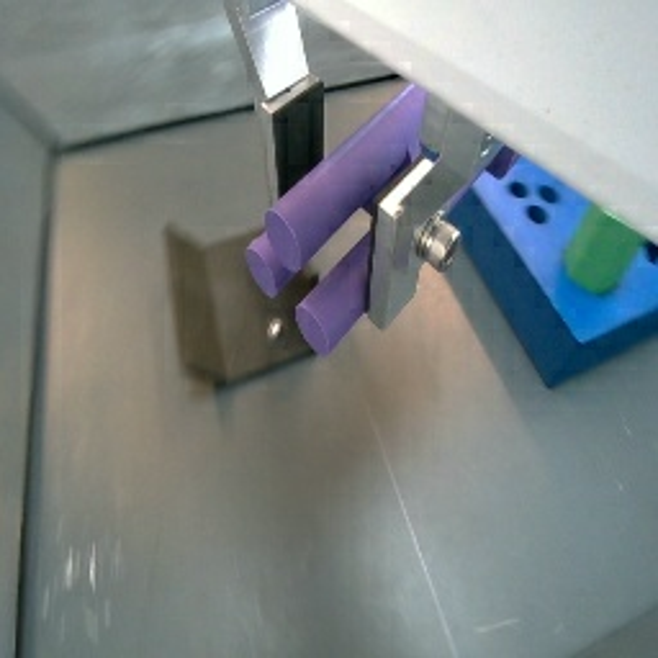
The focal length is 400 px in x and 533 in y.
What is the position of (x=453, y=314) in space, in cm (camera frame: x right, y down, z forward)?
(11.8, -0.9, 35.9)

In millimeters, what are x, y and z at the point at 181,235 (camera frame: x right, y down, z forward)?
(-128, -64, 365)

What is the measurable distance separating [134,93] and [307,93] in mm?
424

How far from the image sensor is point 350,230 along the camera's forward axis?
0.406 m

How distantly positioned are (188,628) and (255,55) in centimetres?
24.8

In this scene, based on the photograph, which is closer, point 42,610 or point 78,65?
point 42,610

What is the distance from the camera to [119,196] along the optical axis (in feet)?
1.400

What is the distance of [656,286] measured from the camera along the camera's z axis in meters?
0.309

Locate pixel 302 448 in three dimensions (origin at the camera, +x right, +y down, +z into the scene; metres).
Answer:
(-0.015, 0.068, 0.302)

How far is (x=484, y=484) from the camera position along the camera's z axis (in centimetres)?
29.0

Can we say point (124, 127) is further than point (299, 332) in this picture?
Yes

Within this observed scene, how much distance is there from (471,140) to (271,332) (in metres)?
0.256

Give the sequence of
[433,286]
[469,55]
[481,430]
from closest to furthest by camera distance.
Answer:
[469,55], [481,430], [433,286]

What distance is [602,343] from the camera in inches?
11.96

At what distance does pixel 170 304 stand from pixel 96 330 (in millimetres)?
65

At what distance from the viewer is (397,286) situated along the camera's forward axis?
12.0cm

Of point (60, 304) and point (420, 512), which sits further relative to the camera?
point (60, 304)

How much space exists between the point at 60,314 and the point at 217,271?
0.464 feet

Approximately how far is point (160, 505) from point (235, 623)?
8.1 cm

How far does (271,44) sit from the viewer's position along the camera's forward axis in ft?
0.400

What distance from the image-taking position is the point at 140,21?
461mm

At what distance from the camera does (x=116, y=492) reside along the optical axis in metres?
0.286

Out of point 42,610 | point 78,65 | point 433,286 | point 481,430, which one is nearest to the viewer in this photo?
point 42,610
